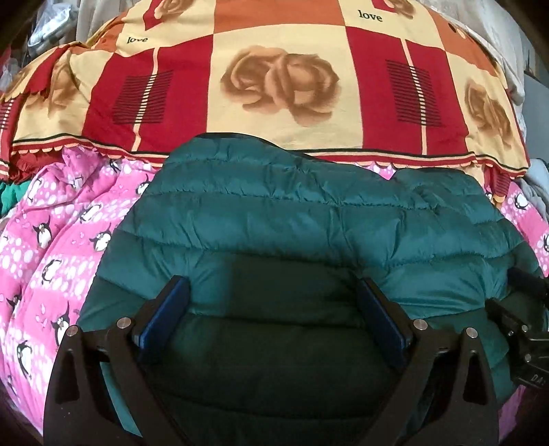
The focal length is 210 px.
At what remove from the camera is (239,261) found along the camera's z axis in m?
0.115

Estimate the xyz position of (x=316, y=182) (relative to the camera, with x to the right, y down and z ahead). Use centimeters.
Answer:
(3.2, -3.0, 14.6)

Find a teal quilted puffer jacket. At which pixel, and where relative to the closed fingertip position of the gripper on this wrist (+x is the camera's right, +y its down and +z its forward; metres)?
(309, 213), offset (0.024, -0.042, 0.001)

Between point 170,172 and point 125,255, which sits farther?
point 170,172

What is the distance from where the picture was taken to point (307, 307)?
0.100m

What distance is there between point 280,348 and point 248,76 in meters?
0.396

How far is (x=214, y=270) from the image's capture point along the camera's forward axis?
11.2 cm

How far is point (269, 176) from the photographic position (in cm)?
14.8

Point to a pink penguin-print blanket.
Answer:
(51, 240)

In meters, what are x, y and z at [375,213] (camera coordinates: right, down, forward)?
(0.068, -0.008, 0.128)

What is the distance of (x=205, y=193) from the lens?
0.144 m

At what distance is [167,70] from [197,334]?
47.1 centimetres

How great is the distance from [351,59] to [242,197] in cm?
36.4

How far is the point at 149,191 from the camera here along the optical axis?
6.32 inches

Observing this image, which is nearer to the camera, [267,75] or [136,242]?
[136,242]

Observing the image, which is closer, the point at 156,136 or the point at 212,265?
the point at 212,265

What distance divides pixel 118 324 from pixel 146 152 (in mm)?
356

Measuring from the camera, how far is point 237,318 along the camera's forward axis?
9.8 centimetres

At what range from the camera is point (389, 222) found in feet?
0.397
